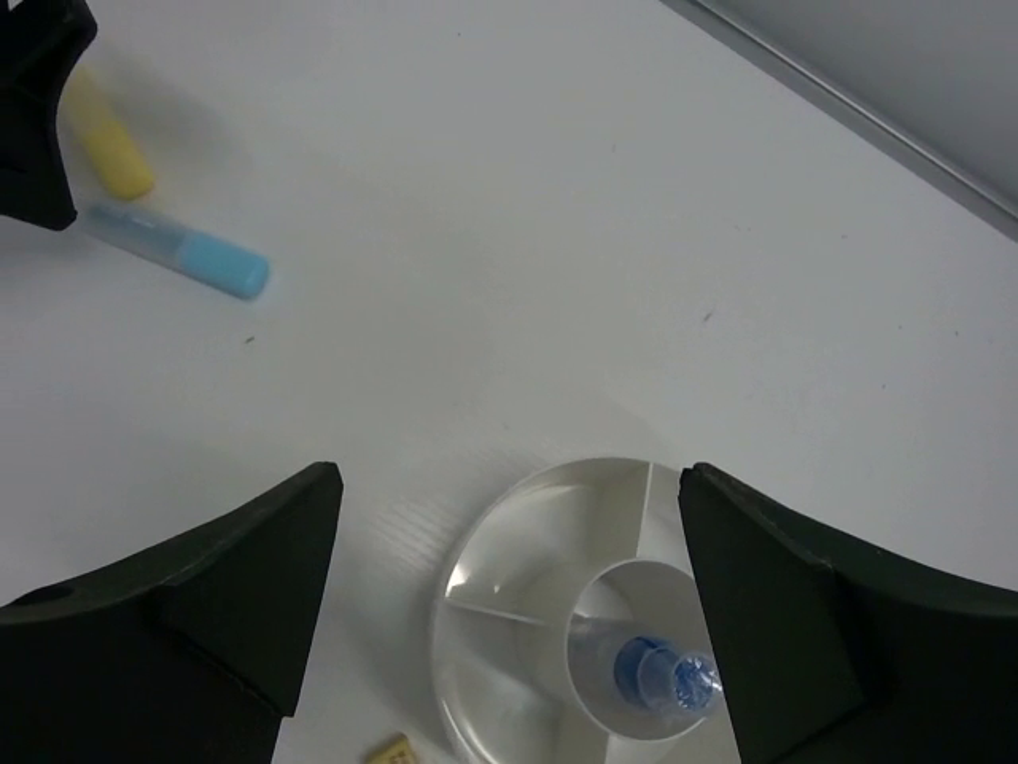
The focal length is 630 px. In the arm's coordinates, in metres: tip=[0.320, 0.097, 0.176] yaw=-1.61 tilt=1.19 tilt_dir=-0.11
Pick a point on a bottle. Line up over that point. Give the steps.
Bottle: at (624, 667)
Going straight down, the gripper lands at: (449, 548)
Gap right in the picture: about 0.050 m
Gap up in the picture: about -0.048 m
Picture right, in the arm's axes = (cos(yaw), sin(yaw)) = (cos(-1.61), sin(-1.61)) = (-0.039, -0.999)
Picture up, in the arm's axes = (-sin(yaw), cos(yaw)) = (0.999, -0.039)
Move = gap right * picture right + gap up * picture up = 0.050 * (-0.039, -0.999) + (-0.048) * (0.999, -0.039) = (-0.050, -0.048) m
New position = tip + move = (0.320, 0.097) + (-0.050, -0.048) = (0.270, 0.049) m
Distance to move = sqrt((-0.050)^2 + (-0.048)^2) = 0.069 m
Lined up before the move (within 0.02 m)? 0.069 >= 0.02, so no
